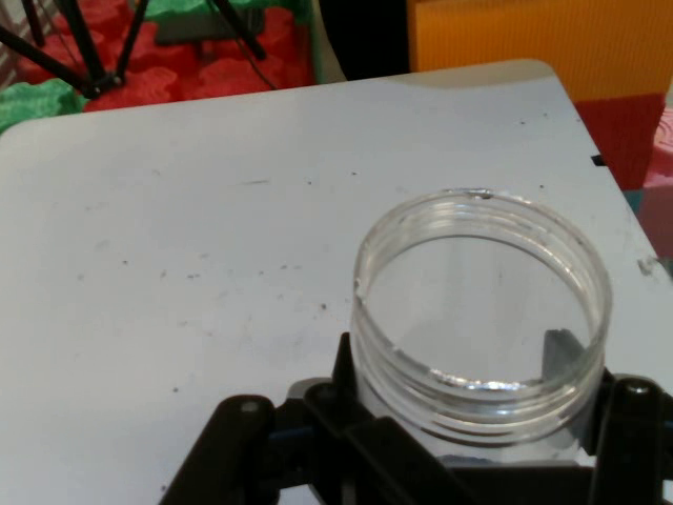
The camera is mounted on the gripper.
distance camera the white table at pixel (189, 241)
53.4 cm
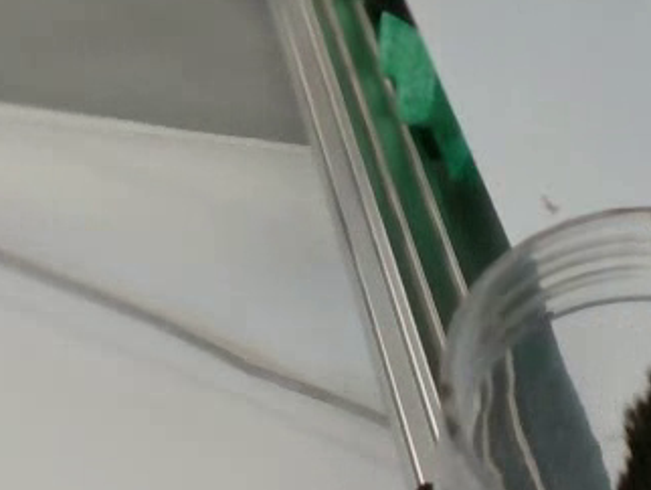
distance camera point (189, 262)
84.9 cm
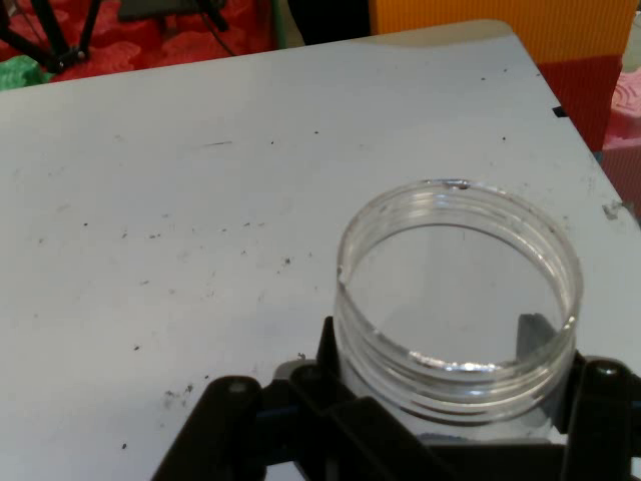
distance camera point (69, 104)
64.5 cm
